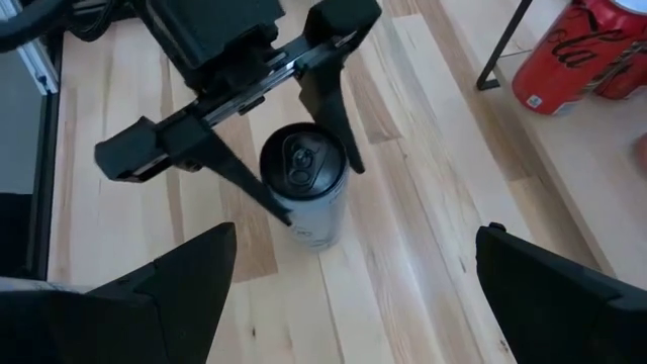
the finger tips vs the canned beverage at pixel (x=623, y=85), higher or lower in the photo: lower
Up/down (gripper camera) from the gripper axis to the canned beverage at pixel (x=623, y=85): up
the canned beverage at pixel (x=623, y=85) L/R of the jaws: right
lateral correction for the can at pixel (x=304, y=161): left
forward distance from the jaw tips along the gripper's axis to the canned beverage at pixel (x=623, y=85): 23.3 cm
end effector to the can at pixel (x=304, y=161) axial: 10.2 cm
